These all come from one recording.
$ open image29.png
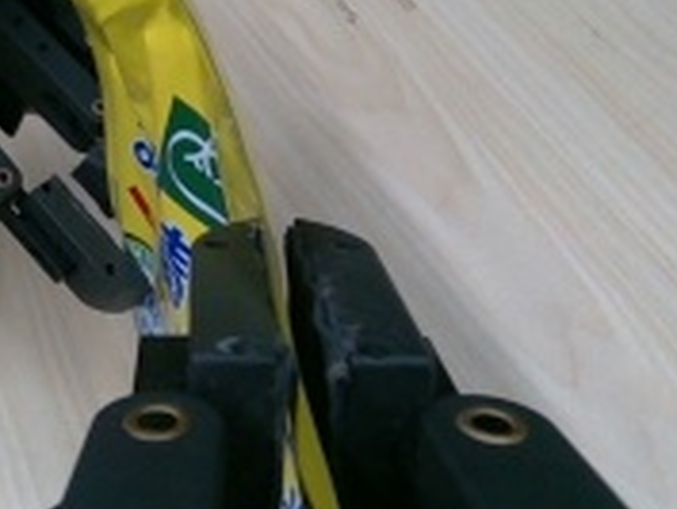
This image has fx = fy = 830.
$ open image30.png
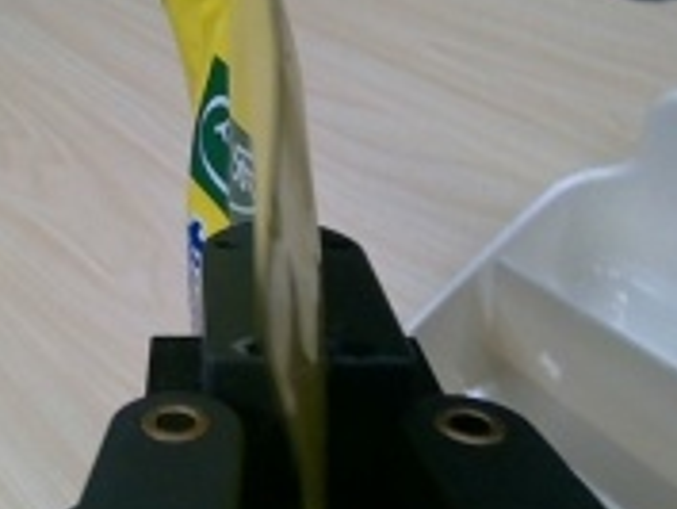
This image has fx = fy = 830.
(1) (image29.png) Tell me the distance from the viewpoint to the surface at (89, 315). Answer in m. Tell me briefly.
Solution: Roughly 0.308 meters.
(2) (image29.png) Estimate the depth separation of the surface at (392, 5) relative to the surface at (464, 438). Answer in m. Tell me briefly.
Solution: 0.316 meters, approximately.
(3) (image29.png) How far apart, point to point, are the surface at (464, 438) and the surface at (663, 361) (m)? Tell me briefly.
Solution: ~0.243 meters
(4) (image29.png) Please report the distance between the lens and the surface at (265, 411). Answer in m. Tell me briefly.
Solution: Around 0.076 meters.
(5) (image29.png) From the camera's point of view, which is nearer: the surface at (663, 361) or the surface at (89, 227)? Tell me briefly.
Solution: The surface at (89, 227), I think.
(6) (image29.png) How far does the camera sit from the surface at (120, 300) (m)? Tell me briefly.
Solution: Looks like 0.213 meters.
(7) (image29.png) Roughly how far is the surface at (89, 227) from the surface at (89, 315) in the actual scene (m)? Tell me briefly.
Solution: My estimate is 0.109 meters.
